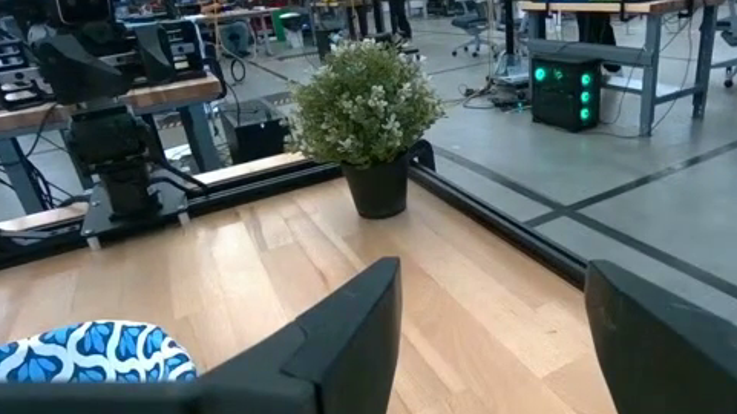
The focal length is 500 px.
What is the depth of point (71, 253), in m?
0.623
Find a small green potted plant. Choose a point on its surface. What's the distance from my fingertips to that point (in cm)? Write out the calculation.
Where the fingertips would meet: at (491, 291), depth ≈ 10.9 cm
Small green potted plant: at (368, 103), depth ≈ 53.4 cm
Ahead = object depth - fingertip depth = 53.4 - 10.9 = 42.5 cm
Right of the fingertips ≈ -9.1 cm
Down from the fingertips ≈ -12.9 cm
Distance = sqrt(ahead^2 + right^2 + down^2) = sqrt(42.5^2 + (-9.1)^2 + (-12.9)^2) = 45.3 cm
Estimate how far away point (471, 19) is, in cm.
507.2
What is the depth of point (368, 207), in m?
0.628
